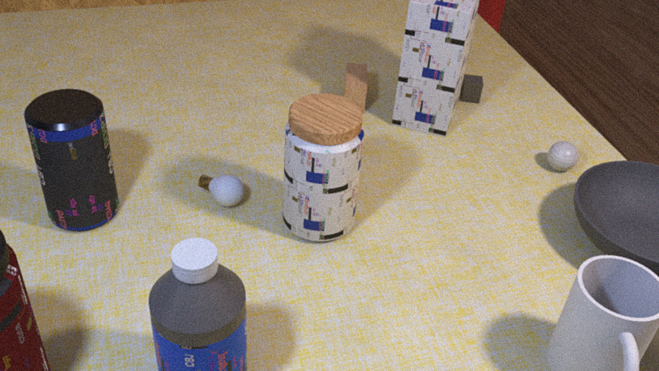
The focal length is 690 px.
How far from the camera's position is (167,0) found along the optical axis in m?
1.062

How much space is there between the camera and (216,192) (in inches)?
26.91

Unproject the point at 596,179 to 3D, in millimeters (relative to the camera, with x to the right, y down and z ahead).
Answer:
(279, -6, 723)

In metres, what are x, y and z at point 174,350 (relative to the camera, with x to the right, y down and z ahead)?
(-0.105, 0.112, 0.470)

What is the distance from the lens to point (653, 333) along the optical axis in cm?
51.1

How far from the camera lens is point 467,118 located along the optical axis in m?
0.861

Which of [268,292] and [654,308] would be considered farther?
[268,292]

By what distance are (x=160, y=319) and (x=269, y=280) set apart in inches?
6.88

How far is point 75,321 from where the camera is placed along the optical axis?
1.886ft

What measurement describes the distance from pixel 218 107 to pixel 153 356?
37.4cm

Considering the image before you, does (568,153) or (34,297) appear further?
(568,153)

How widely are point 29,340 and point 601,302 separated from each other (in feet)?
1.445

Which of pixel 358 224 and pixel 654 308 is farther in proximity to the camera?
pixel 358 224

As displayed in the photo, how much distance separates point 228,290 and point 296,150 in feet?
0.575

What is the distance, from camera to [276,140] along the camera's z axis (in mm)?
797

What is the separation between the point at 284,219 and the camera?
0.675m

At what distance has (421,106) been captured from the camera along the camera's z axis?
81.0 cm
